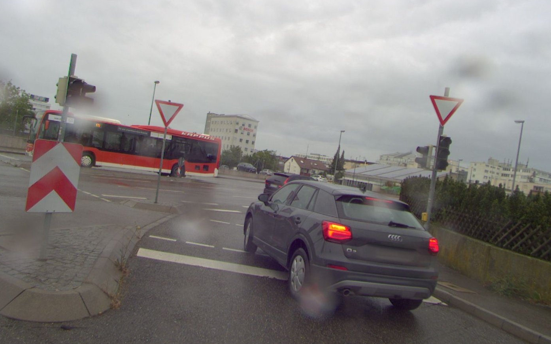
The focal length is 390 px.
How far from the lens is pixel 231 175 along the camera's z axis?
44179mm

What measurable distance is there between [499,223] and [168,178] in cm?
1961

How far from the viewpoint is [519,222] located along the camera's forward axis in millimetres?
7690

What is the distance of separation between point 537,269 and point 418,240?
400 cm

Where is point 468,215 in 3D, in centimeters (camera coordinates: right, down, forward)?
(446, 97, 919)

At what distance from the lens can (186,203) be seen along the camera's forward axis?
1383 cm

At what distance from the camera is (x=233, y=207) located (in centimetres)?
1536

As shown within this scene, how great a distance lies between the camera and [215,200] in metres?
17.0

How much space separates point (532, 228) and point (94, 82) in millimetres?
7726

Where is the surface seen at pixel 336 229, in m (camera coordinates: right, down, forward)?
(0.69, 0.63, 4.50)

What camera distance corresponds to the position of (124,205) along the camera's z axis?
35.3ft

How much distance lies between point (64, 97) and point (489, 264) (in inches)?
373

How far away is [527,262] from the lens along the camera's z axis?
7.31 m

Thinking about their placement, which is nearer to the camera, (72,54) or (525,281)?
(525,281)

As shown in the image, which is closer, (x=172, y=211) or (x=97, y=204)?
(x=97, y=204)

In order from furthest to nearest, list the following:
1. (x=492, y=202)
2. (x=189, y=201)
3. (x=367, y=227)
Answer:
(x=189, y=201)
(x=492, y=202)
(x=367, y=227)

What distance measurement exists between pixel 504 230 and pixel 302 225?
16.6 ft

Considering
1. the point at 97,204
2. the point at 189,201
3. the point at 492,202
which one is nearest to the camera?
the point at 492,202

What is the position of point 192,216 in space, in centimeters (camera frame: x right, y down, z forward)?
(-237, 121, 1100)

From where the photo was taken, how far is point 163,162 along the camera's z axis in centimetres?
2564

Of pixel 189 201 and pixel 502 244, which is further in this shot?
pixel 189 201

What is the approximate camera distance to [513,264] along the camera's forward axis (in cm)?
757

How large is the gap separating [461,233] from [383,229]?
627cm
